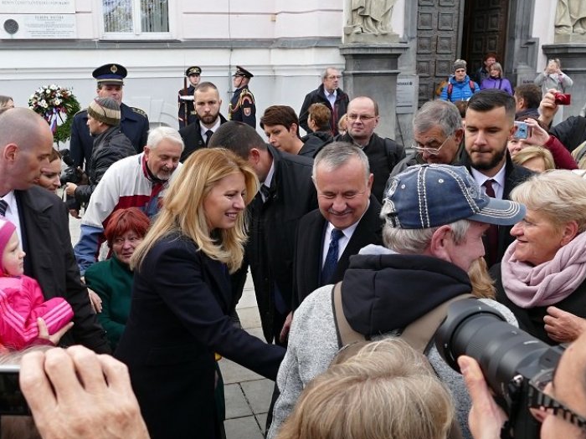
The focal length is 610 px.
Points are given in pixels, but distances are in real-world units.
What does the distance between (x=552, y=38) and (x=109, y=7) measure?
894 cm

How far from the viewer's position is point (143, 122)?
22.3 feet

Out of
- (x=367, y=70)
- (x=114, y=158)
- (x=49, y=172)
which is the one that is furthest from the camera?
(x=367, y=70)

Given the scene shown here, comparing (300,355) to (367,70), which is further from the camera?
(367,70)

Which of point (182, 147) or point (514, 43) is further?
point (514, 43)

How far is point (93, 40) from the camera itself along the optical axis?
1097cm

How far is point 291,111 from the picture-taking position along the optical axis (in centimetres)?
539

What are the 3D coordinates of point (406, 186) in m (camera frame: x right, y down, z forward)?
(0.36, -0.11, 1.96)

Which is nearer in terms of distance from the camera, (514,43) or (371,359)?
(371,359)

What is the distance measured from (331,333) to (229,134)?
6.97 feet

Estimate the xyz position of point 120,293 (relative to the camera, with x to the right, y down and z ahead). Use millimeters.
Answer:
(-926, 395, 3205)

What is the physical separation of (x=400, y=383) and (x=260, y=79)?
36.5 ft

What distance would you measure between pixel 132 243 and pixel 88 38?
8.94 metres

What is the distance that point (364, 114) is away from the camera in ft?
16.8

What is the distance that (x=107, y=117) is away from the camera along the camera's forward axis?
18.0 ft

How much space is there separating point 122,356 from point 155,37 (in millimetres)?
10189

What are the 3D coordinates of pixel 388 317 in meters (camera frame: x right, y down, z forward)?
(0.26, 0.27, 1.66)

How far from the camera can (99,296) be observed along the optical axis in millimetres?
3188

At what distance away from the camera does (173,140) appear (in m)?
3.99

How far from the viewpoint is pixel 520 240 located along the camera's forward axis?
2.72 meters

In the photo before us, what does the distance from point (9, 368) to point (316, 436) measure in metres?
0.65

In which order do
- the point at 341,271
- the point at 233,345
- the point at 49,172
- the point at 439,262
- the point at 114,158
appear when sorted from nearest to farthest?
the point at 439,262 < the point at 233,345 < the point at 341,271 < the point at 49,172 < the point at 114,158

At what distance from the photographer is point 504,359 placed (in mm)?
1168
